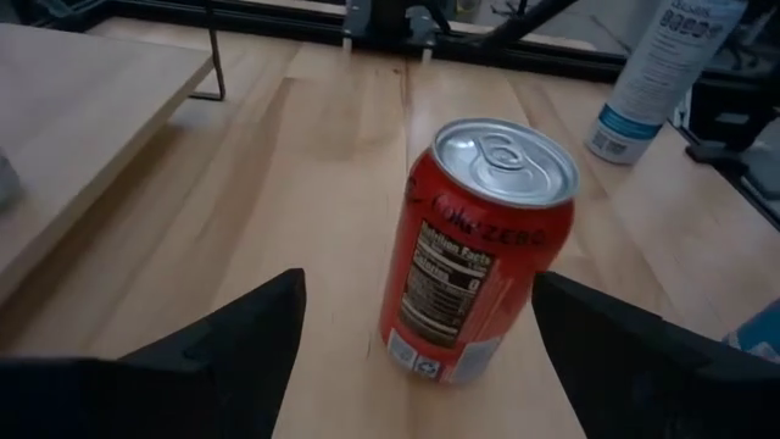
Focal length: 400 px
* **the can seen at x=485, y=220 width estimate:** 5.8 cm
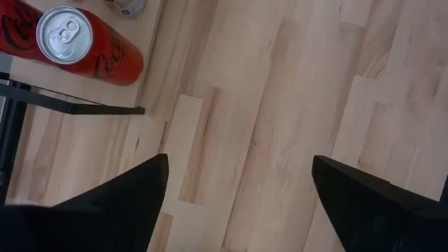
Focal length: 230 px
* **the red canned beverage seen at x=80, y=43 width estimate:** 6.0 cm
